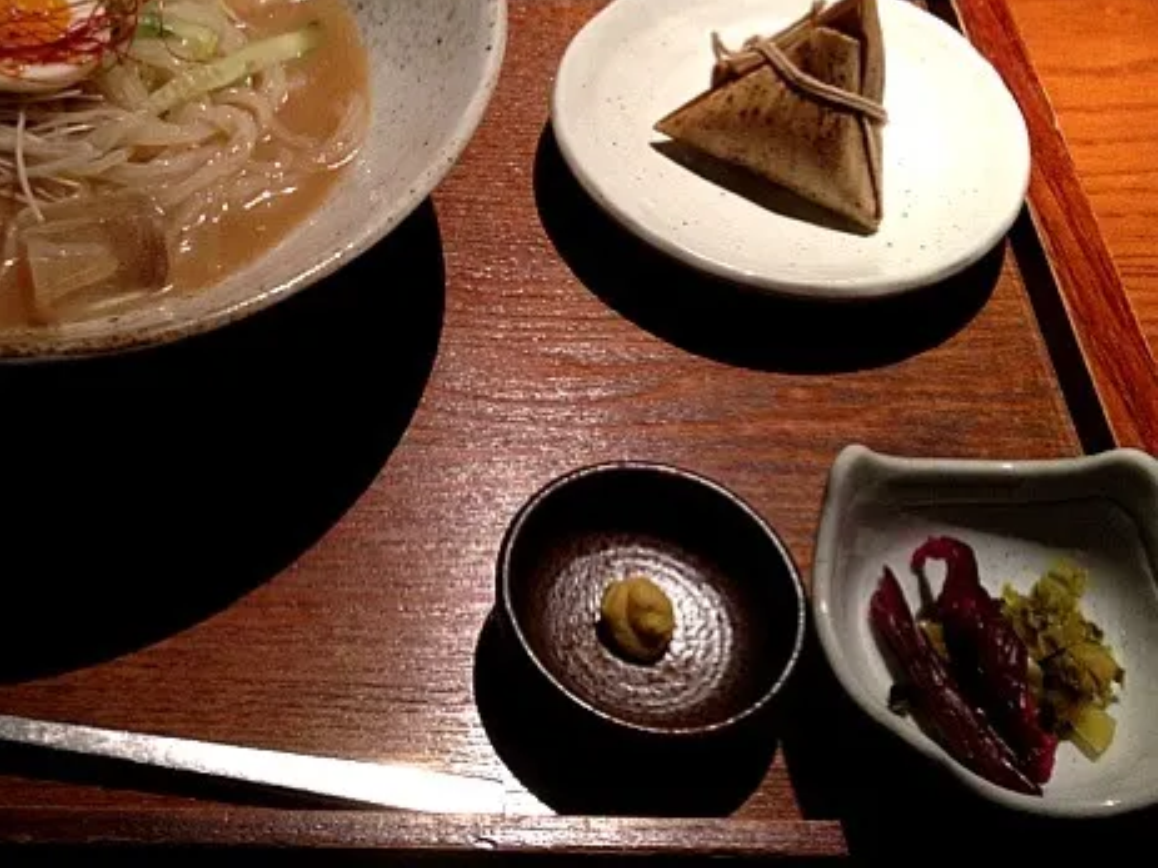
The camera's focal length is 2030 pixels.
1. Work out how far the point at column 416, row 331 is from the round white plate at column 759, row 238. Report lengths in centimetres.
10.2 cm.
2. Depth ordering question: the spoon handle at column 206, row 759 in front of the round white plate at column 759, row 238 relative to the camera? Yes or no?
Yes.
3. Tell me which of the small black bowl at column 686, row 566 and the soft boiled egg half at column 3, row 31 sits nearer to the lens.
The small black bowl.
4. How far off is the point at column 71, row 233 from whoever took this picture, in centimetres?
53.1 cm.
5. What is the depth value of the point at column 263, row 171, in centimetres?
56.5 cm.
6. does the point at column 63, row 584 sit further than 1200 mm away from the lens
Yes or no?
No.
